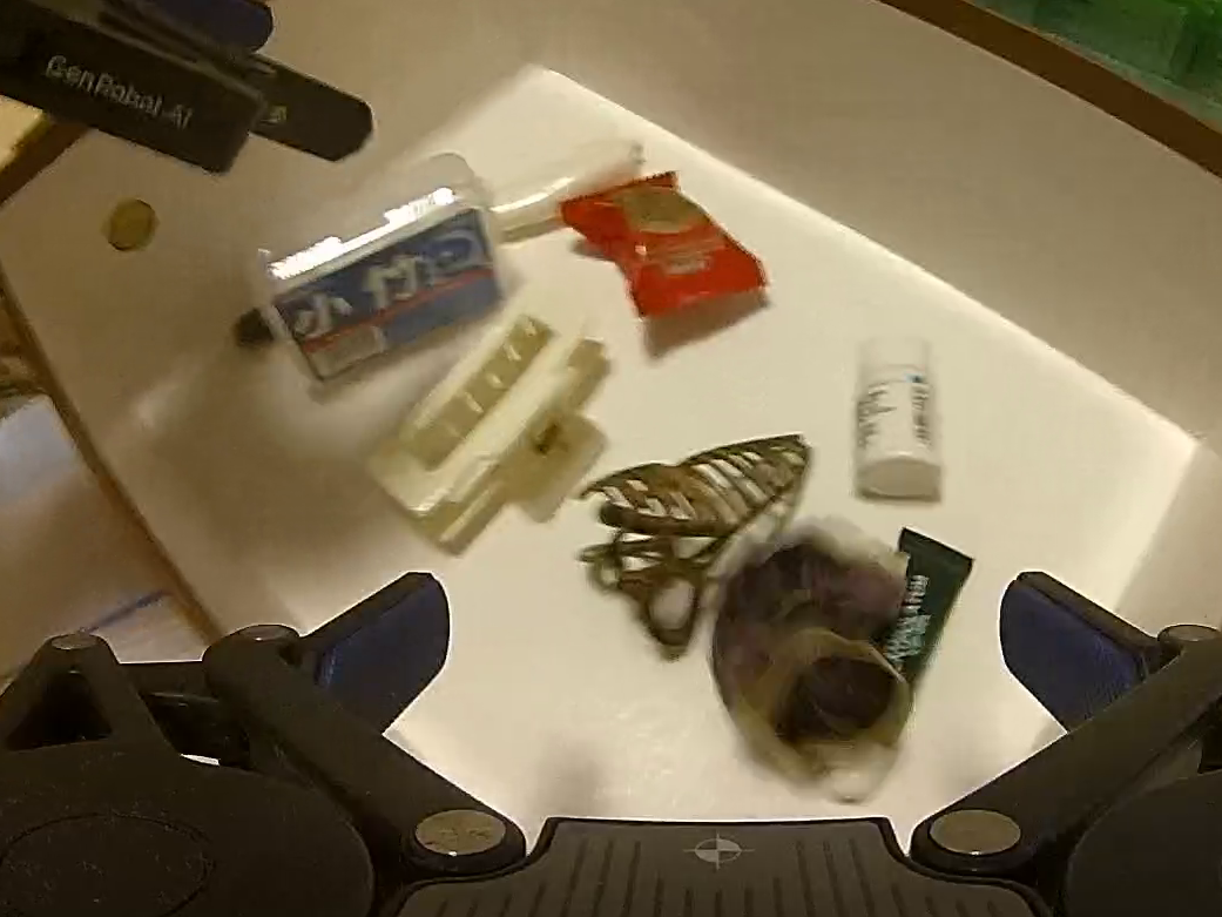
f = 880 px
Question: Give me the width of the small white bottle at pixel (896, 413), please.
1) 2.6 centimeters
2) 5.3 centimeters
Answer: 1

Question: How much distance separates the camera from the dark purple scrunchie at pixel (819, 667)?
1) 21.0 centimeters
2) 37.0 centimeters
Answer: 1

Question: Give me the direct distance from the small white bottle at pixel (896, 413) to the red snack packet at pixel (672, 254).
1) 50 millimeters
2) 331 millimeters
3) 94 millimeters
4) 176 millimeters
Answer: 3

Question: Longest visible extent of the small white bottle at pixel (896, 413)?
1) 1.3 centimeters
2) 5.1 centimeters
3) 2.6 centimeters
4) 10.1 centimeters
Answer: 2

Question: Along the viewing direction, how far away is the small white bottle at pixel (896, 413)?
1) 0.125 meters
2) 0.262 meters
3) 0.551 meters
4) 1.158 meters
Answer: 2

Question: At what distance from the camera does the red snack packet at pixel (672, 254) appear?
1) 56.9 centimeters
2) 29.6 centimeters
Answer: 2

